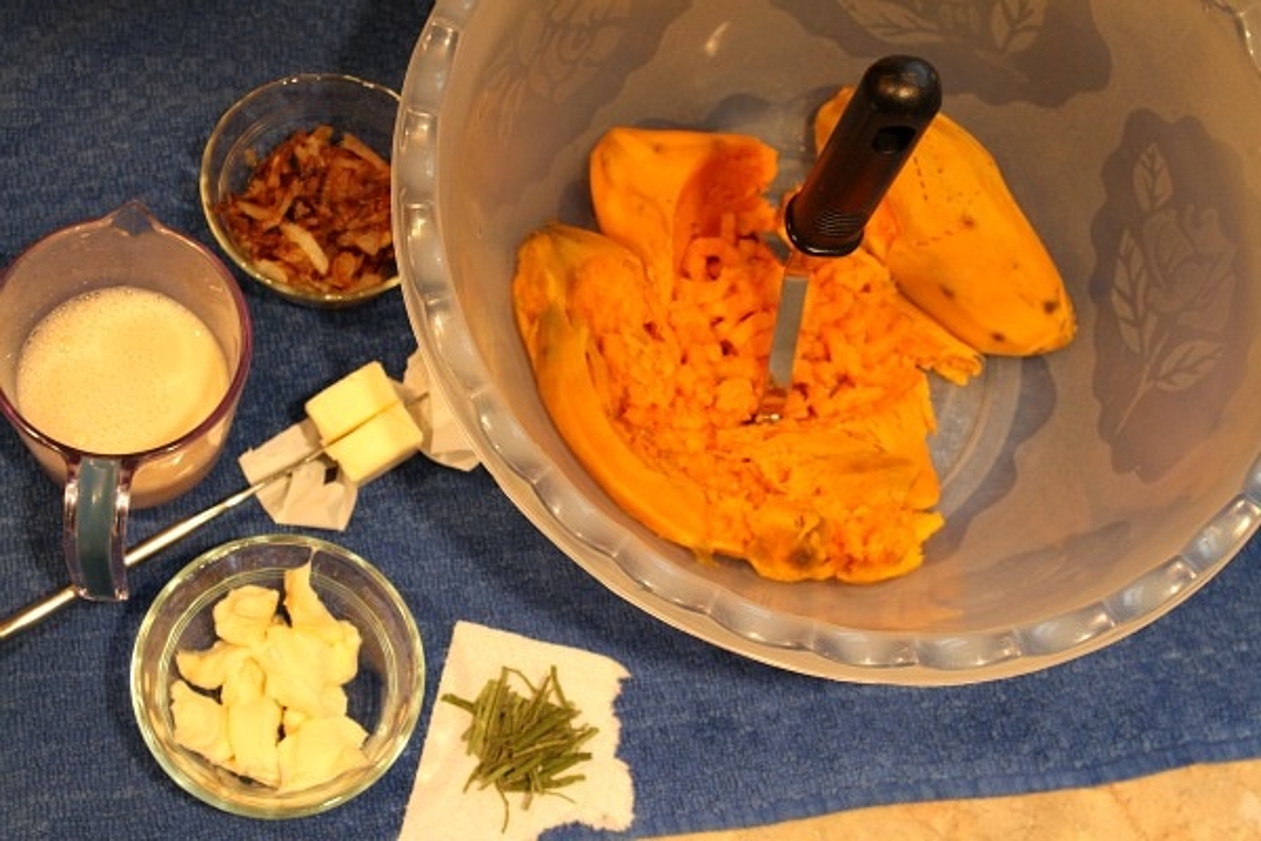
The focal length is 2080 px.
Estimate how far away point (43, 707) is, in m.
0.696
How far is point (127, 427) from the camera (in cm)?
69.5
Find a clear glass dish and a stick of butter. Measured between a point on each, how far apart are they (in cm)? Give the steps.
Clear glass dish: pixel (366, 692), depth: about 71.4 cm
Stick of butter: pixel (377, 444), depth: about 70.8 cm
Difference across the image: about 8.5 cm
Depth difference = 71.4 - 70.8 = 0.6 cm
Straight-line distance = sqrt(difference across the image^2 + depth difference^2) = sqrt(8.5^2 + 0.6^2) = 8.5 cm
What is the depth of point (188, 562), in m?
0.714
